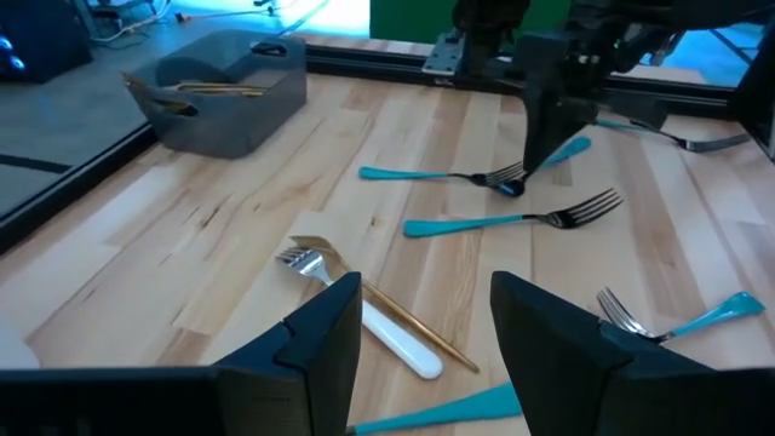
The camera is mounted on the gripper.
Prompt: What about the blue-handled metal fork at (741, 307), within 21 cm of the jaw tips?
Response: No.

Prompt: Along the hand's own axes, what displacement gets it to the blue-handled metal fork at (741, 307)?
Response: Right by 25.5 cm; down by 10.6 cm; forward by 16.0 cm.

